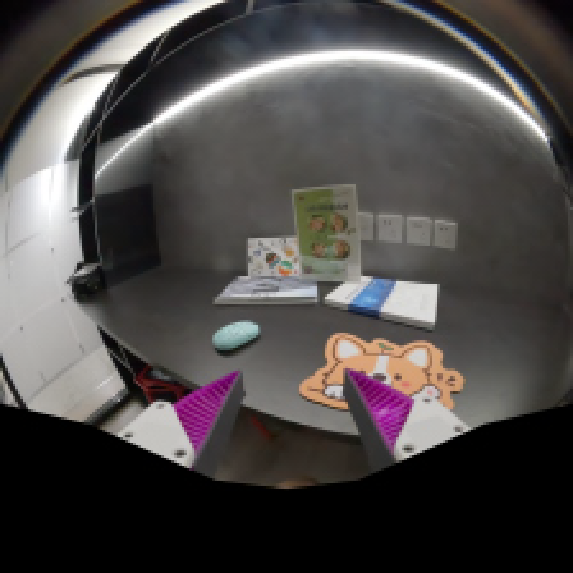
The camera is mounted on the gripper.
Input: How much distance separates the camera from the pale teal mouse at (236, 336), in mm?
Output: 435 mm
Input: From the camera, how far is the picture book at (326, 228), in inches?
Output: 27.4 in
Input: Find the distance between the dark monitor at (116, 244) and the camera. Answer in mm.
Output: 882 mm
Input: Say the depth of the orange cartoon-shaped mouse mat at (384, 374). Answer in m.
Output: 0.325 m
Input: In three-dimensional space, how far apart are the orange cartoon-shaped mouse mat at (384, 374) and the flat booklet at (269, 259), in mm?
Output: 619 mm
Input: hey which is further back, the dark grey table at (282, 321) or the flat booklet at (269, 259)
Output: The flat booklet
